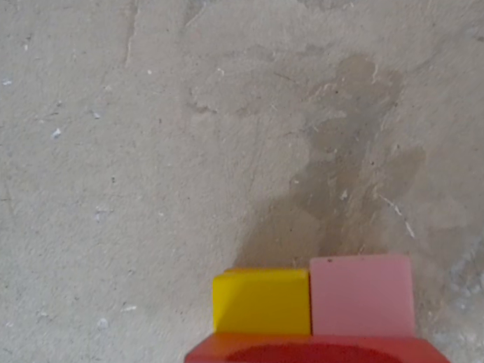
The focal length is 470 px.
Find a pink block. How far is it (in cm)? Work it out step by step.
Pixel: (361, 297)
Endpoints: (311, 297), (413, 294)
Apparent size = sqrt((413 - 311)**2 + (297 - 294)**2) = 102 px
True size ~ 2.9 cm
Distance from the camera = focal length * true size / apparent size = 470 * 2.9 / 102 = 13.4 cm
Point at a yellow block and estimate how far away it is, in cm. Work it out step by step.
Pixel: (260, 304)
Endpoints: (212, 302), (309, 302)
Apparent size = 309 - 212 = 97 px
True size ~ 2.8 cm
Distance from the camera = focal length * true size / apparent size = 470 * 2.8 / 97 = 13.6 cm
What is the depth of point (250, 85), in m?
0.175
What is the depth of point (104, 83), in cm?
17.6
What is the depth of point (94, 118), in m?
0.175
